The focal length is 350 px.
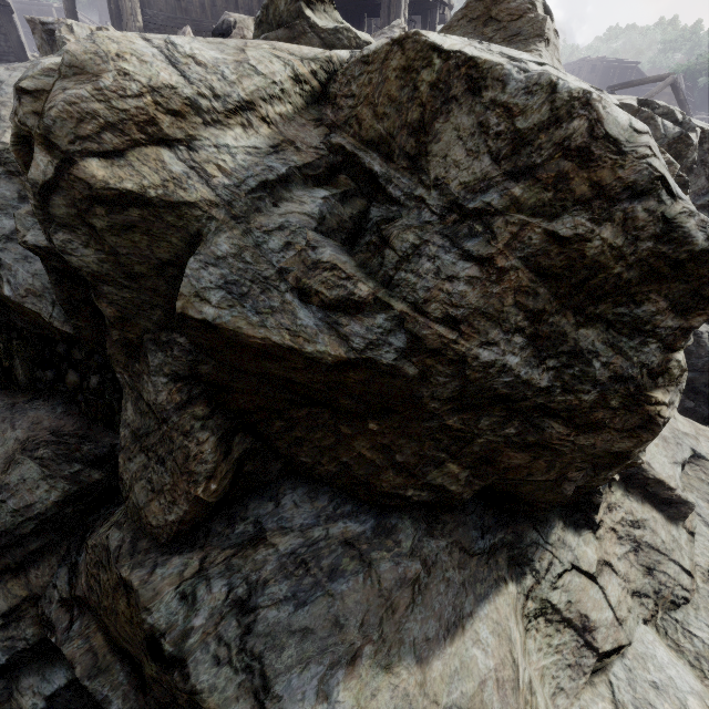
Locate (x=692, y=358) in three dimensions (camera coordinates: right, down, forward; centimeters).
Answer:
(715, 8, 749)

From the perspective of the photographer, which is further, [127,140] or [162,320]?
[162,320]

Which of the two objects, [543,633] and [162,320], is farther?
[543,633]

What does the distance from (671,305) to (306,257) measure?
8.33 ft

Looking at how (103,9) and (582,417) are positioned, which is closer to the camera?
(582,417)

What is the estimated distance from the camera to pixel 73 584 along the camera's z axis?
3.38m

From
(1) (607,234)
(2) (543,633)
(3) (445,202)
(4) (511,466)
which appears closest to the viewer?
(1) (607,234)

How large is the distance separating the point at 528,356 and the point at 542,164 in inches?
48.3

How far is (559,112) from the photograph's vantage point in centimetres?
212

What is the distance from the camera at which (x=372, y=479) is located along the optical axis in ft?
10.3

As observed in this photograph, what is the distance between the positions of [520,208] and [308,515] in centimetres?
286

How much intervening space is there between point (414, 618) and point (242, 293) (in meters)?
2.77

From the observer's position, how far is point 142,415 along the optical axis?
10.2 feet

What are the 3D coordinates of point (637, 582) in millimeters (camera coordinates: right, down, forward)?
(3478, 2797, 4355)

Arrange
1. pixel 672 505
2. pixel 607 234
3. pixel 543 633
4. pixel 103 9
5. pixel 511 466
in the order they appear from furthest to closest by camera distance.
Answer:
pixel 103 9, pixel 672 505, pixel 543 633, pixel 511 466, pixel 607 234

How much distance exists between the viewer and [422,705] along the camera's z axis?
242cm

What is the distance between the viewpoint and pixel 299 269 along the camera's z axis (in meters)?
2.28

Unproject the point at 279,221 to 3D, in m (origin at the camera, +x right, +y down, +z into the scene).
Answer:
(-0.48, -0.86, 2.29)

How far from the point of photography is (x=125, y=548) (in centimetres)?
280

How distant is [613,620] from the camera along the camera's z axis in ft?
12.6

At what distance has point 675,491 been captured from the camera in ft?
15.9

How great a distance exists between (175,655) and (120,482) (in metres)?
1.55

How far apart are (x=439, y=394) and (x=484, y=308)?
0.69m
